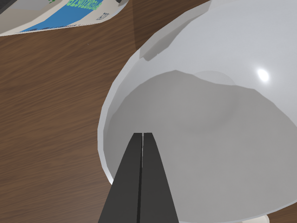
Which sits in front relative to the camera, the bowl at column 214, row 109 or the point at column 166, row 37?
point at column 166, row 37
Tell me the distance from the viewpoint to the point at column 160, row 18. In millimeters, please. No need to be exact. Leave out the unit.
117
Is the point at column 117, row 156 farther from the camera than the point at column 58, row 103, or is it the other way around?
point at column 58, row 103
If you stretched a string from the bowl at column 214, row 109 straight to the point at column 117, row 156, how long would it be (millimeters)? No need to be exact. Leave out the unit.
92
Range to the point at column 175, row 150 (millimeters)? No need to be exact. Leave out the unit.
159
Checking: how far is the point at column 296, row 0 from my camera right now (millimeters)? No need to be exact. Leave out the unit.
66
